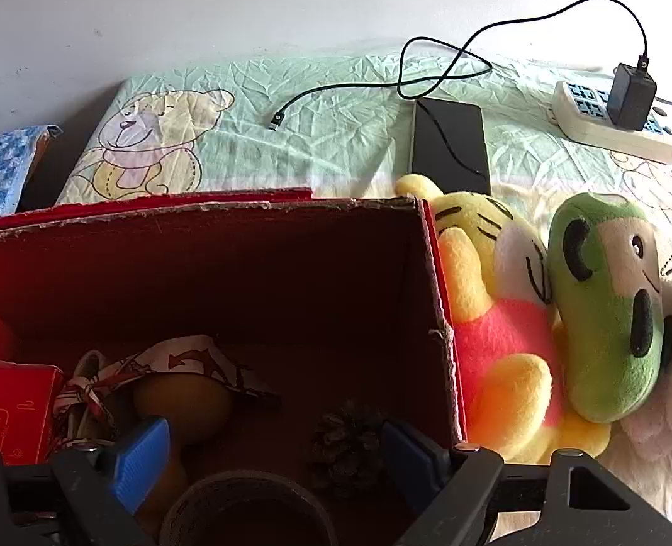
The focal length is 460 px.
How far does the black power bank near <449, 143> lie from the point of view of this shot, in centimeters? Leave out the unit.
45
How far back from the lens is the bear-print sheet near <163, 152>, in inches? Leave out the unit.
18
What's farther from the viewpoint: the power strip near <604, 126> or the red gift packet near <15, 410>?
power strip
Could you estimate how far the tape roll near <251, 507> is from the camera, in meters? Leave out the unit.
0.24
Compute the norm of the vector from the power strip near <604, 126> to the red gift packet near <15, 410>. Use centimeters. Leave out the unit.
60
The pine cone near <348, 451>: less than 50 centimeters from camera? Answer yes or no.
yes
